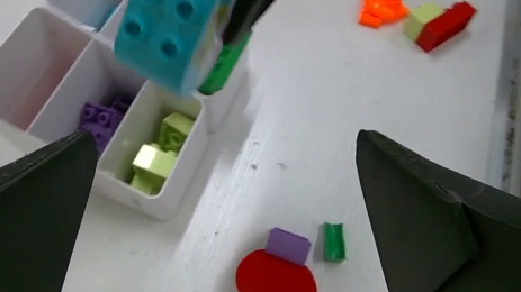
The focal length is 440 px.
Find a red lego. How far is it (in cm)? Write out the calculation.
Position in the image: (452, 21)
Edge pixels: (418, 45), (472, 7)
Size in pixels = √((472 - 418)² + (45 - 7)²) = 66 px
True size ≈ 7.0 cm
Depth = focal length · true size / size in pixels = 440 · 7.0 / 66 = 46.7 cm
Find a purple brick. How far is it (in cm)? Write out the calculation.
Position in the image: (285, 244)
Edge pixels: (268, 238), (307, 253)
Size in pixels = √((307 - 268)² + (253 - 238)²) = 42 px
True size ≈ 3.1 cm
Depth = focal length · true size / size in pixels = 440 · 3.1 / 42 = 32.5 cm
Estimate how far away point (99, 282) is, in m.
0.365
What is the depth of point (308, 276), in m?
0.329
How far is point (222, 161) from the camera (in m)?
0.420
